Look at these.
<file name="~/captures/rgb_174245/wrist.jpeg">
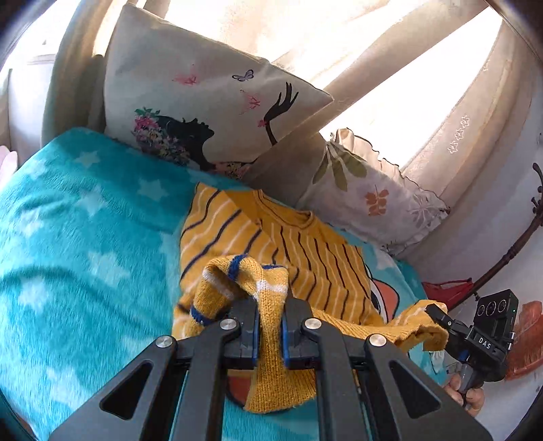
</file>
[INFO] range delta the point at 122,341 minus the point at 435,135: -237mm
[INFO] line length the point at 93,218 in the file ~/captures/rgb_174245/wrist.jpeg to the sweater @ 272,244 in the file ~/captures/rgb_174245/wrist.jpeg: 268mm
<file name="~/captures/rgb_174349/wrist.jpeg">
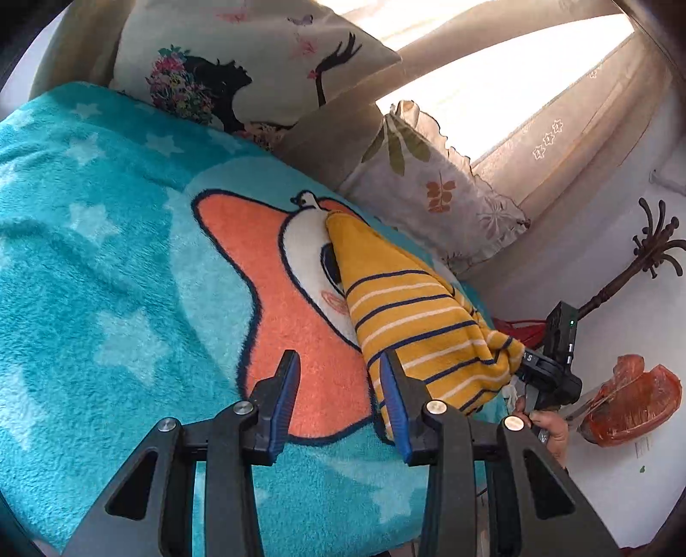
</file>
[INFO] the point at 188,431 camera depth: 65mm
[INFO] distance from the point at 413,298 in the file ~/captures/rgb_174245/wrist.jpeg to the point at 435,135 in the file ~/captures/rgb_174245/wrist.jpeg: 481mm
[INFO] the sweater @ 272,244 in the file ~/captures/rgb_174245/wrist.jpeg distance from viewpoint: 309mm
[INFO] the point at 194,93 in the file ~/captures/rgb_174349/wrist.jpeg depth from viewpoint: 236mm
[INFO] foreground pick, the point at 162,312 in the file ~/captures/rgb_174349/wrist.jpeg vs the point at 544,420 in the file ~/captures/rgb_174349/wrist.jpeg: the point at 162,312 in the file ~/captures/rgb_174349/wrist.jpeg
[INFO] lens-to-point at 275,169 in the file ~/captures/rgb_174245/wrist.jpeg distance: 477mm
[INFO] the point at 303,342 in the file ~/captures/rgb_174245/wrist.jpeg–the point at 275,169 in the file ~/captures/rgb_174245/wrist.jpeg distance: 442mm
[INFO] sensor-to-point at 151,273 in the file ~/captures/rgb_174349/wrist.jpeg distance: 164mm
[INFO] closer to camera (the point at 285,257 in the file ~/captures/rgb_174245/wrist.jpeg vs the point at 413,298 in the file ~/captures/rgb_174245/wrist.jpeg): the point at 285,257 in the file ~/captures/rgb_174245/wrist.jpeg
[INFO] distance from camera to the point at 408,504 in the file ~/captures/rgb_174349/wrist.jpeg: 188mm
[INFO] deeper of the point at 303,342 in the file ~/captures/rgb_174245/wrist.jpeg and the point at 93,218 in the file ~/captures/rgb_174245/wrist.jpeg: the point at 93,218 in the file ~/captures/rgb_174245/wrist.jpeg
